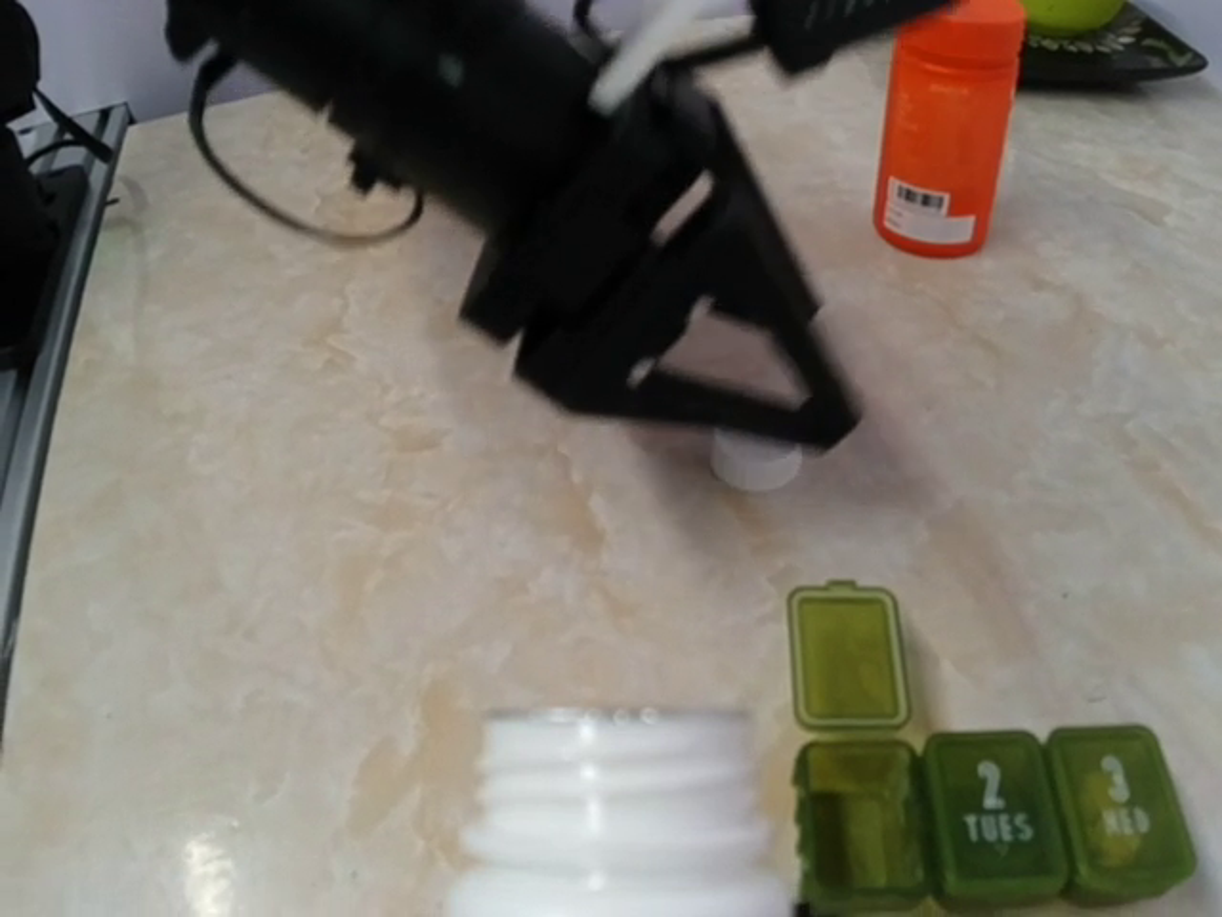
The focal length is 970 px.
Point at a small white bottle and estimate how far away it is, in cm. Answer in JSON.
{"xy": [617, 812], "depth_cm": 7.5}
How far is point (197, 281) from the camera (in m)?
0.43
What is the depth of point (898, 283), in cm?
39.5
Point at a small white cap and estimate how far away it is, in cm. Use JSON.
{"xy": [757, 467], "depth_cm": 30.7}
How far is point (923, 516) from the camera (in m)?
0.30
